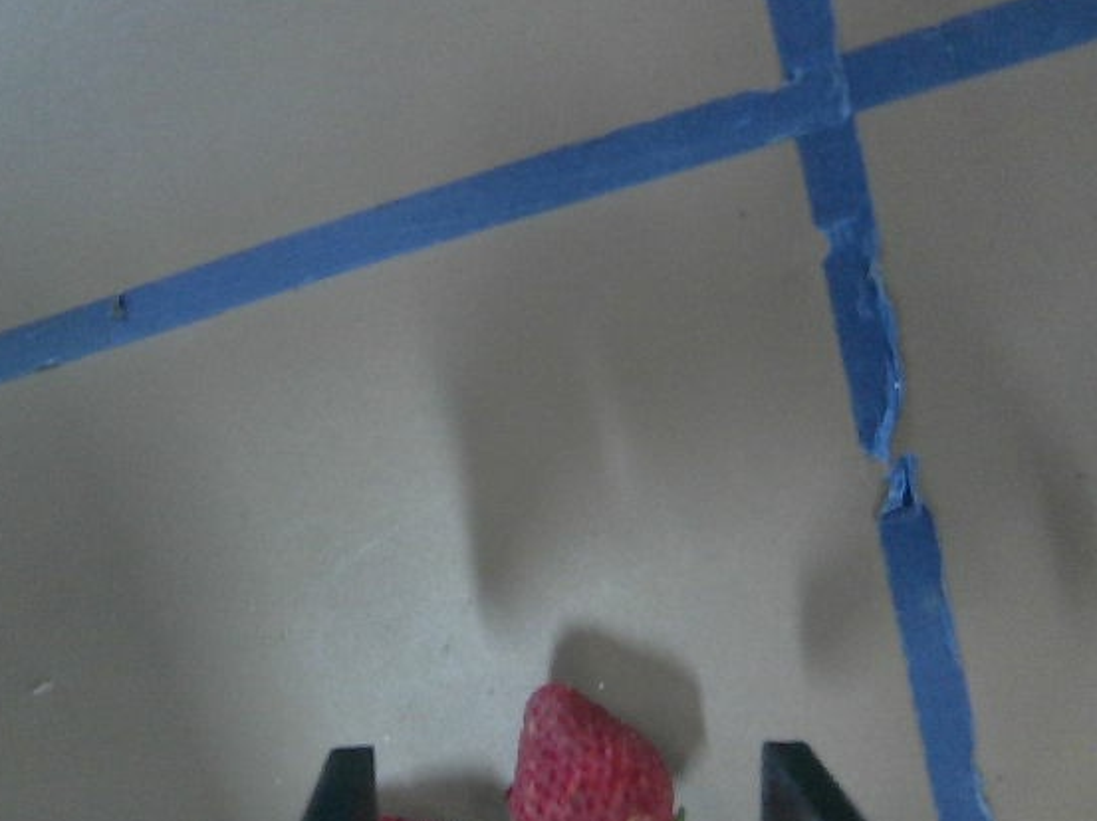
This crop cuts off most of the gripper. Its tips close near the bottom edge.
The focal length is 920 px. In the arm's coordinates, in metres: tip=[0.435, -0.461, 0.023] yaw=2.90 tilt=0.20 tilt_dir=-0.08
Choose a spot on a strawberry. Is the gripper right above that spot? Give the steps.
Strawberry: pixel (594, 792)
Where the gripper would land: (569, 776)
Gap right in the image ≈ 0.005 m
Gap up in the image ≈ -0.003 m
Image right, in the arm's axes = (cos(yaw), sin(yaw)) = (cos(2.90), sin(2.90)) = (-0.971, 0.239)
Image up, in the arm's axes = (-sin(yaw), cos(yaw)) = (-0.239, -0.971)
Move = gap right × image right + gap up × image up = 0.005 × (-0.971, 0.239) + (-0.003) × (-0.239, -0.971) = (-0.004, 0.004) m
Target = tip + move = (0.435, -0.461) + (-0.004, 0.004) = (0.431, -0.457) m
Length of the move = √((-0.004)² + 0.004²) = 0.006 m
Lined up (within 0.02 m)? 0.006 < 0.02, so yes
